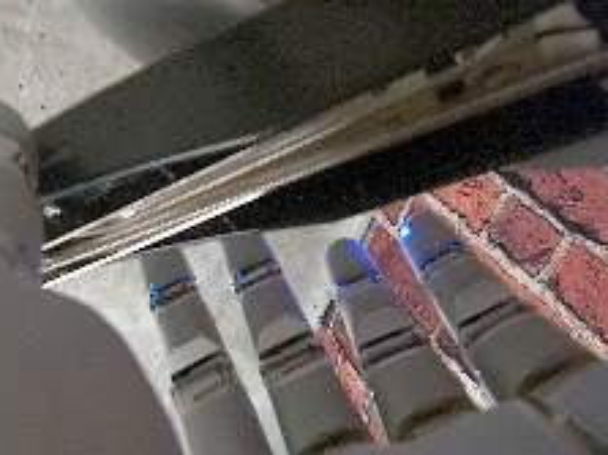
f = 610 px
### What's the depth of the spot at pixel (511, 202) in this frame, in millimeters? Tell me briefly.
Around 741 mm.

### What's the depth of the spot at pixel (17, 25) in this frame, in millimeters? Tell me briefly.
Around 656 mm.

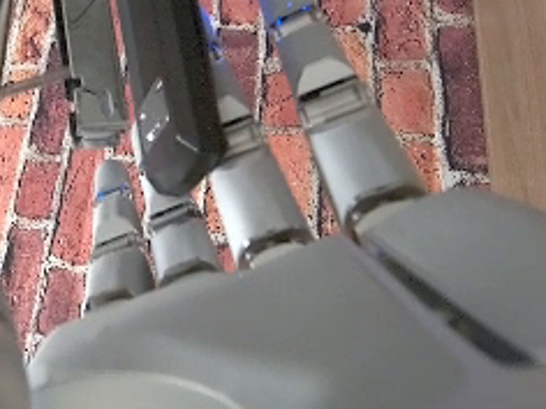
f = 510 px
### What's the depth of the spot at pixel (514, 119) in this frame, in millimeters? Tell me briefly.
Around 622 mm.

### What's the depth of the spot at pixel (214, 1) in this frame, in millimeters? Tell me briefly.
Around 778 mm.

